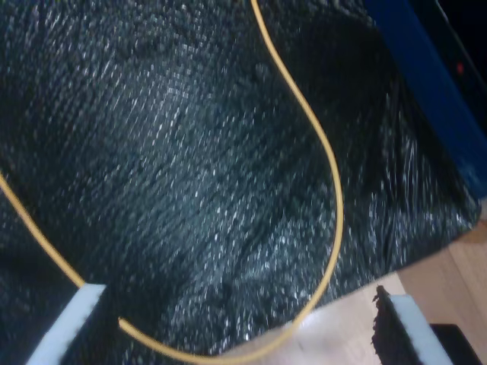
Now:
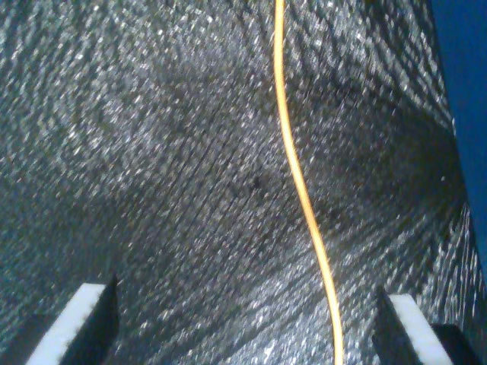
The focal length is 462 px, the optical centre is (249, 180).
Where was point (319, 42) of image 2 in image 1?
out of view
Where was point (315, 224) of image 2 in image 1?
[299, 96]
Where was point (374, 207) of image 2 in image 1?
[336, 80]
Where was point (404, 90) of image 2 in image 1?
[337, 9]
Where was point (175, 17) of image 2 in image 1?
out of view
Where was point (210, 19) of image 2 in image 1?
out of view
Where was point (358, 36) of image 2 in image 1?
out of view
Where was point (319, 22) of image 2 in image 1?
out of view
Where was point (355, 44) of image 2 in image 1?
out of view
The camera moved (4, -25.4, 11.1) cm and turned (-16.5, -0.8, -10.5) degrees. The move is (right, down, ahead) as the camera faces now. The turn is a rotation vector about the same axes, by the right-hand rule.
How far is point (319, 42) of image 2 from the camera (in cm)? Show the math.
In image 1: out of view, so can't triangulate
Depth ~ 35.0 cm
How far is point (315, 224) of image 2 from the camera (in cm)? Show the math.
In image 1: (299, 96)
Lens distortion: small
Corrected for the turn = (299, 96) rotated by (16.5, 0.8, 10.5) degrees = (340, -40)
Disparity in y = -40 - 224 = -264 px
Pixels from centre = -40 - 180 = -220 px
Depth = (focal length * move down - pixels from centre * move ahead) / disparity = (462 * (-25.4) - (-220) * 11.1) / (-264) = (-11734.8 - (-2442)) / (-264) = -9292.8 / (-264) = 35.2 cm
